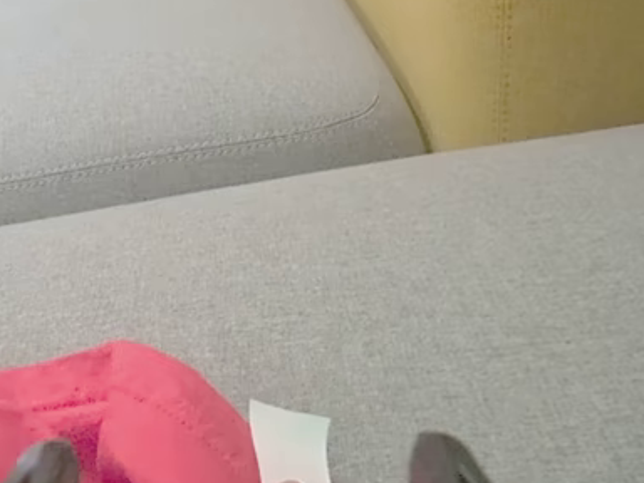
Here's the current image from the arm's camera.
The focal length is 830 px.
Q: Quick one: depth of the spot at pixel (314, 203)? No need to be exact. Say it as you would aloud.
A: forty-two centimetres
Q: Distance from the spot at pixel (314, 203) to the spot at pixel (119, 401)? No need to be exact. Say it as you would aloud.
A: twenty-two centimetres
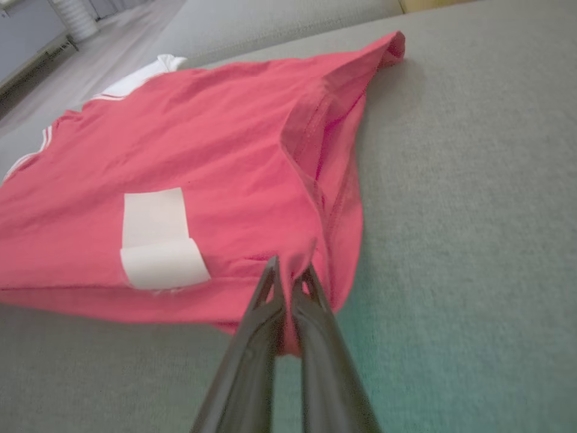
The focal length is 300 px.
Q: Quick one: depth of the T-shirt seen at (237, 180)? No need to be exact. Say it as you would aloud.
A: twenty-one centimetres
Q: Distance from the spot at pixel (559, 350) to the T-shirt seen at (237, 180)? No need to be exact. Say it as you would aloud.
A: twenty centimetres
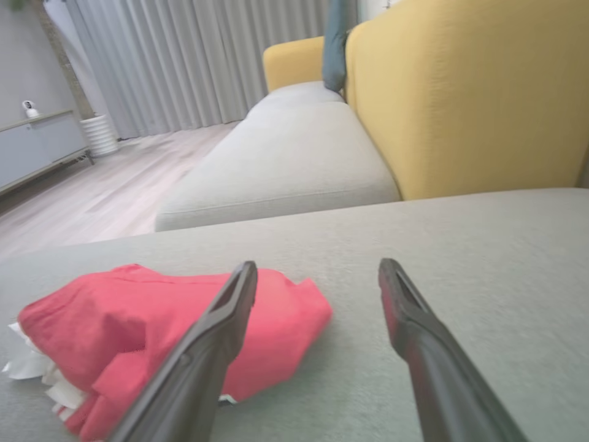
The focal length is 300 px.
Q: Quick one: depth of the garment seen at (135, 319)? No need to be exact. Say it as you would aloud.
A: eighteen centimetres
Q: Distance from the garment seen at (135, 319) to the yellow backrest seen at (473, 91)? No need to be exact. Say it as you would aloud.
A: fifty-four centimetres
